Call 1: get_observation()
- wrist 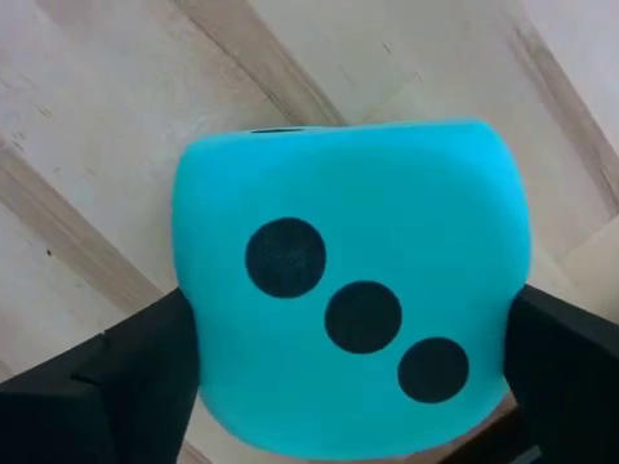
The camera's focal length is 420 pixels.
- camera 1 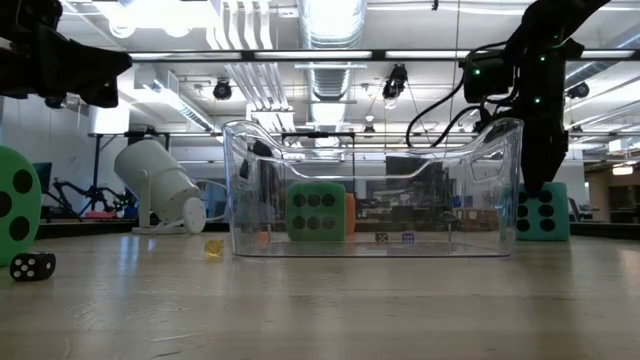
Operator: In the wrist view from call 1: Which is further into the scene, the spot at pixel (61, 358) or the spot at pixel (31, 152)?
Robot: Farther: the spot at pixel (31, 152)
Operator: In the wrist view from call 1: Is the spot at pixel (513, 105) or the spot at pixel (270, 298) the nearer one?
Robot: The spot at pixel (270, 298), it seems.
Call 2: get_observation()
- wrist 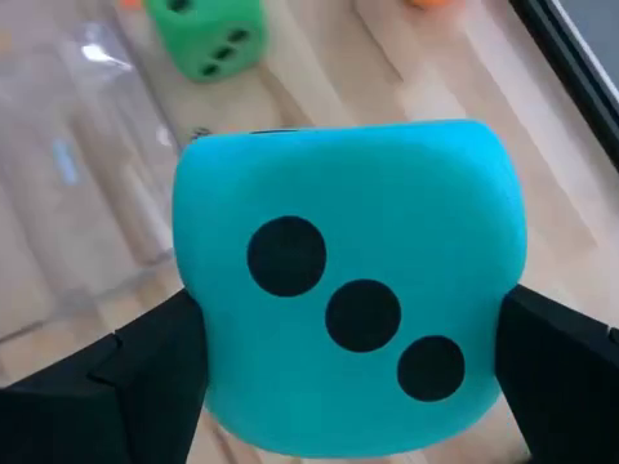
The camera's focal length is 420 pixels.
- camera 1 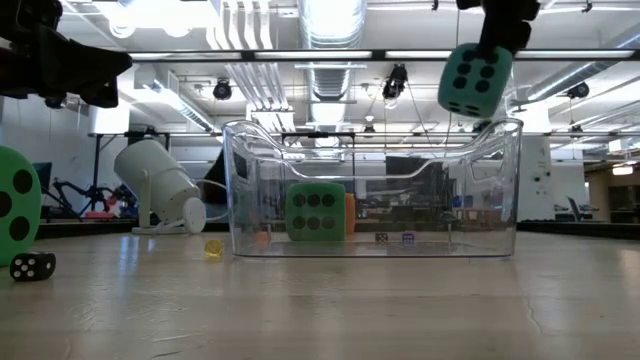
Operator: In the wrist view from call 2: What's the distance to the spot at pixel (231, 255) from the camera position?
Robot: 8.7 cm, roughly.
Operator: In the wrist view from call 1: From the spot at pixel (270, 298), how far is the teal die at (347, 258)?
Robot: Looks like 1.8 cm.
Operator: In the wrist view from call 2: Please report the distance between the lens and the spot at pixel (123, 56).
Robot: The spot at pixel (123, 56) sits about 37.1 cm away.
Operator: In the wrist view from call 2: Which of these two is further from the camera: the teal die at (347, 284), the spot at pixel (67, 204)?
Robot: Probably the spot at pixel (67, 204).
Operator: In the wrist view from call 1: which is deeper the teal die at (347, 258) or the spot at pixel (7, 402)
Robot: The more distant is the teal die at (347, 258).
